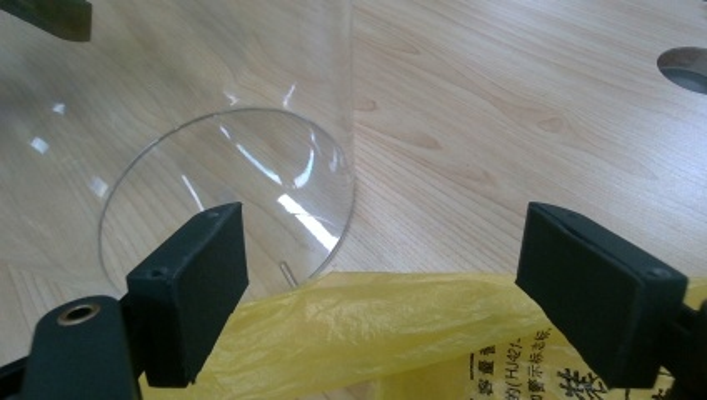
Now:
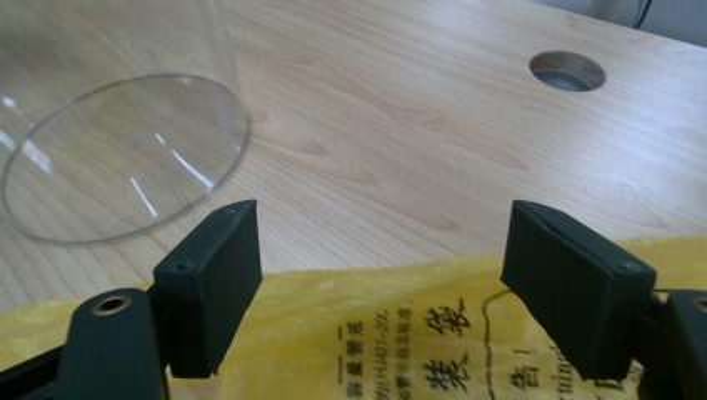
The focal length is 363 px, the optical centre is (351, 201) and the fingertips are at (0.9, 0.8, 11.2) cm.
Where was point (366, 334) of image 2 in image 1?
[501, 337]
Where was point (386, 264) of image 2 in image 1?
[509, 267]
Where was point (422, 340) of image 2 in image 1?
[557, 349]
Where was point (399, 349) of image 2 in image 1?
[532, 354]
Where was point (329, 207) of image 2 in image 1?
[447, 204]
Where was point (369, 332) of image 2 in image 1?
[505, 336]
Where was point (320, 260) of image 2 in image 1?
[443, 257]
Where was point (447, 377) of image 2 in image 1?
[582, 388]
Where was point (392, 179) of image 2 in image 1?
[510, 179]
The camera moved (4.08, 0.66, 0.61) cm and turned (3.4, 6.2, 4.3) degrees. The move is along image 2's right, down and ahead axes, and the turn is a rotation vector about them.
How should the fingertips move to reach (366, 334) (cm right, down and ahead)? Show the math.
In image 1: (501, 337)
Lens distortion: small
Corrected for the turn = (501, 337) rotated by (-3.4, -6.2, -4.3) degrees = (470, 346)
Shift in x = 470 - 366 = 104 px
Pixels from centre = 470 - 351 = 119 px
Depth = (focal length * move right - pixels from centre * move ahead) / shift = (363 * 4.08 - 119 * 0.61) / 104 = (1481.04 - 72.59) / 104 = 1408.45 / 104 = 13.5 cm
Right of the camera = (x - centre x) * depth / focal length = (366 - 351) * 13.5 / 363 = 0.6 cm
Down from the camera = (y - centre y) * depth / focal length = (334 - 201) * 13.5 / 363 = 4.9 cm
Offset = (right, down, depth) - fingertips = (0.6, 4.9, 13.5) - (0.9, 0.8, 11.2) = (-0.3, 4.1, 2.3) cm
Between the fingers? no
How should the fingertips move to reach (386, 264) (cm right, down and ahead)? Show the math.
In image 1: (509, 267)
Lens distortion: small
Corrected for the turn = (509, 267) rotated by (-3.4, -6.2, -4.3) degrees = (471, 276)
Shift in x = 471 - 386 = 85 px
Pixels from centre = 471 - 351 = 120 px
Depth = (focal length * move right - pixels from centre * move ahead) / shift = (363 * 4.08 - 120 * 0.61) / 85 = (1481.04 - 73.2) / 85 = 1407.84 / 85 = 16.6 cm
Right of the camera = (x - centre x) * depth / focal length = (386 - 351) * 16.6 / 363 = 1.6 cm
Down from the camera = (y - centre y) * depth / focal length = (264 - 201) * 16.6 / 363 = 2.9 cm
Offset = (right, down, depth) - fingertips = (1.6, 2.9, 16.6) - (0.9, 0.8, 11.2) = (0.7, 2.1, 5.4) cm
Between the fingers? no
